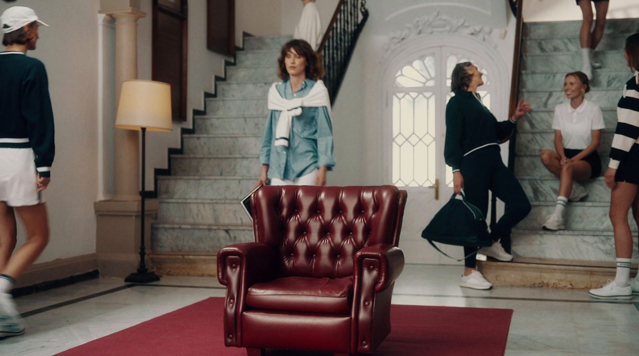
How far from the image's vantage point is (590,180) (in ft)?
18.5

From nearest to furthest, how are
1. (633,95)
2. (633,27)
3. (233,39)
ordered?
(633,95)
(633,27)
(233,39)

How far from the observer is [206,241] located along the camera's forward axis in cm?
581

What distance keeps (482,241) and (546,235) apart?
0.80m

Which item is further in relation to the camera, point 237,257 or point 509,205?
point 509,205

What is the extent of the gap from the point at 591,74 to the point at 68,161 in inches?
187

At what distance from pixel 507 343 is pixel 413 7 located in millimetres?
4990

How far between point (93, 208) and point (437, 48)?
3.98 meters

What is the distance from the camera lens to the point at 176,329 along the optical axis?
3.65 meters

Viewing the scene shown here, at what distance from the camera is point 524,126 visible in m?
6.31

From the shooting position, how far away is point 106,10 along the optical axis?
5.67 metres

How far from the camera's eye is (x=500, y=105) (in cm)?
702

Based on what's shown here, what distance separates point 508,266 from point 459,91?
4.53ft

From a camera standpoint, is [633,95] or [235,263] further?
[633,95]

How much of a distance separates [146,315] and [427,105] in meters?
4.23

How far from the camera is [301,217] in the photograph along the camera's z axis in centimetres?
341

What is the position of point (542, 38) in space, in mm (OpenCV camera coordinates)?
(2354, -1482, 7051)

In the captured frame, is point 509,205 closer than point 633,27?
Yes

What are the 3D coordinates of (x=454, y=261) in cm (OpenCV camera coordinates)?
(141, 87, 699)

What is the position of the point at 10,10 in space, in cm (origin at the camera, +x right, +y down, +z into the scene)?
(-165, -89, 356)

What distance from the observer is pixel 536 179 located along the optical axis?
577 cm

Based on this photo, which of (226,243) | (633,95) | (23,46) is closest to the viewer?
(23,46)

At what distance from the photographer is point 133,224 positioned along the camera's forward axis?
5602 mm
